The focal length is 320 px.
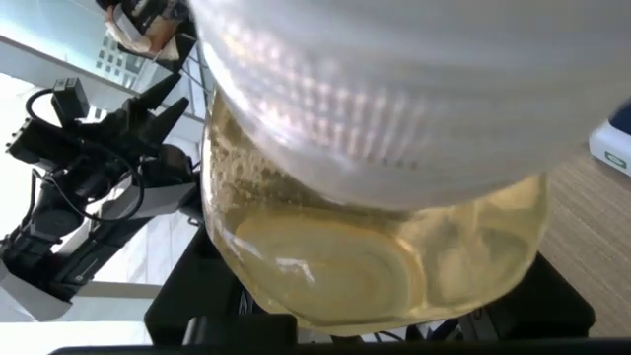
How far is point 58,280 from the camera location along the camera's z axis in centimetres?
47.4

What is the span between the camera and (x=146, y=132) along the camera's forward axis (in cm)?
46.3

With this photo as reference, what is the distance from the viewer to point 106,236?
45.9 centimetres

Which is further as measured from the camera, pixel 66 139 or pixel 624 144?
pixel 66 139

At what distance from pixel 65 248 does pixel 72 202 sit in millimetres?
90

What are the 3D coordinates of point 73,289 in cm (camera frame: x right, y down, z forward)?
(-36.4, 17.4, 48.6)

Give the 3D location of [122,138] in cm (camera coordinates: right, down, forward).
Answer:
(-26.3, -5.0, 44.4)

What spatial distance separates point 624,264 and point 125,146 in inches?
22.22

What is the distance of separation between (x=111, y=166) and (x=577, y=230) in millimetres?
546

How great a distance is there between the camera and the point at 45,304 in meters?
0.476

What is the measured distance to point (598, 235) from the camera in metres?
0.286

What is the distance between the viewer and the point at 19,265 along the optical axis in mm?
453

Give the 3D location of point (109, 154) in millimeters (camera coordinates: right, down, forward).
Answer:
(-276, -28, 435)

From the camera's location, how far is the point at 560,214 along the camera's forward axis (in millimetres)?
310

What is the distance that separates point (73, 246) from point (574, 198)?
2.049 feet

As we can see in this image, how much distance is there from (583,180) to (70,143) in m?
0.588

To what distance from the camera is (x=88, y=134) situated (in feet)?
1.422

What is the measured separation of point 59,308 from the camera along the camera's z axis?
486 mm

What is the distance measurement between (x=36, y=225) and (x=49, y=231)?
0.053 ft

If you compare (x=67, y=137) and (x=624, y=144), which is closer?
(x=624, y=144)
